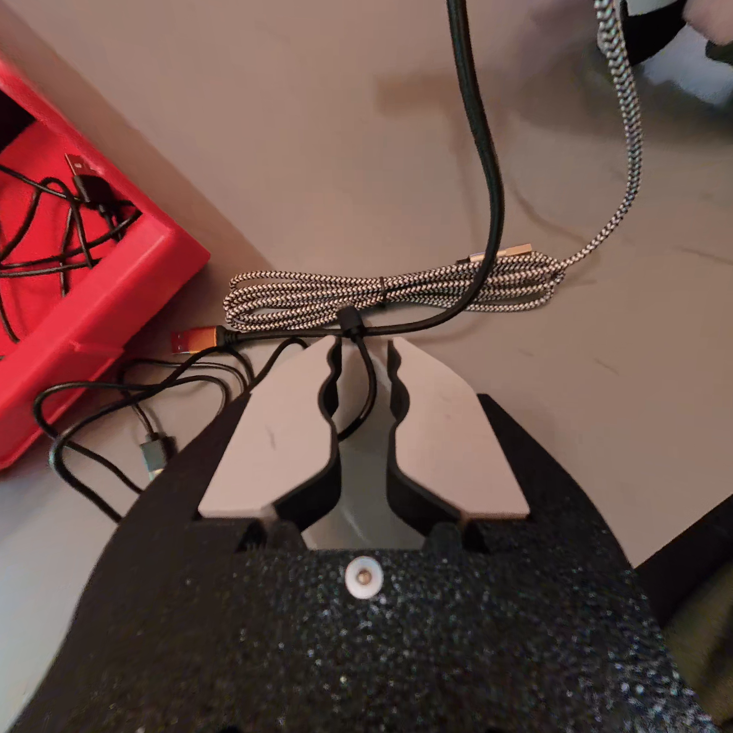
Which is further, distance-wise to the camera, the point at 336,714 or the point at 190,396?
the point at 190,396

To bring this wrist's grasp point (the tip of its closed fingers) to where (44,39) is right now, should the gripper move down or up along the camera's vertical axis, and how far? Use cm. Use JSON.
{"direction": "up", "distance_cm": 18.6}

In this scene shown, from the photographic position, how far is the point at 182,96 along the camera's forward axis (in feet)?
0.58

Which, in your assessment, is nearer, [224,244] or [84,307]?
[84,307]

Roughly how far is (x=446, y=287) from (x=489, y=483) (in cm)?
11.1

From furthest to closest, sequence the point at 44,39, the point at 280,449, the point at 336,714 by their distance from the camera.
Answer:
the point at 44,39, the point at 280,449, the point at 336,714

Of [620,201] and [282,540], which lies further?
[620,201]

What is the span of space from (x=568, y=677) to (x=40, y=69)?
34.3 cm

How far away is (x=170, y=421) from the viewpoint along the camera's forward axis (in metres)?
0.17

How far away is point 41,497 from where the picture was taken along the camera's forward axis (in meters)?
0.17

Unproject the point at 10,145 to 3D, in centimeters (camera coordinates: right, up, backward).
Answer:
(-20.7, 12.8, -17.8)

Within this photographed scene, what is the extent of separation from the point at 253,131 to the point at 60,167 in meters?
0.11

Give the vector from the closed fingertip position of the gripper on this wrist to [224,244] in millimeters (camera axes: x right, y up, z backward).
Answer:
(-80, 58, -30)

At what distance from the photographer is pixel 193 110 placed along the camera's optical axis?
0.583 ft

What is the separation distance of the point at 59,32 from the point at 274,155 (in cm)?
15.6

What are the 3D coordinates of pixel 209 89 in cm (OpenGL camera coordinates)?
(-9.1, 16.0, -17.7)

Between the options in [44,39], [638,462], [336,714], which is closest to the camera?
[336,714]

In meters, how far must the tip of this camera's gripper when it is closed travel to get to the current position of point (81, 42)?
0.25

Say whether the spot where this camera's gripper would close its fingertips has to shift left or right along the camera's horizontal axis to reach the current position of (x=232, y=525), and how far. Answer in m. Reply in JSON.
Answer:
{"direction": "left", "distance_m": 0.026}

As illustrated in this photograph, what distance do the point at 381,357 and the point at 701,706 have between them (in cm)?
24.9

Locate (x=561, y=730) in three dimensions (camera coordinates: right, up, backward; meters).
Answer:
(0.023, -0.043, -0.036)

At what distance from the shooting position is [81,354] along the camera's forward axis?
0.428 ft

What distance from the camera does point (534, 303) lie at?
0.518 ft

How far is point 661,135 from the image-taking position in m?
0.16

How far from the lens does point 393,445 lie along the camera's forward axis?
7.7cm

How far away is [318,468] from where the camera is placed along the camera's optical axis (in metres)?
0.07

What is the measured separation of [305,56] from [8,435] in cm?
24.3
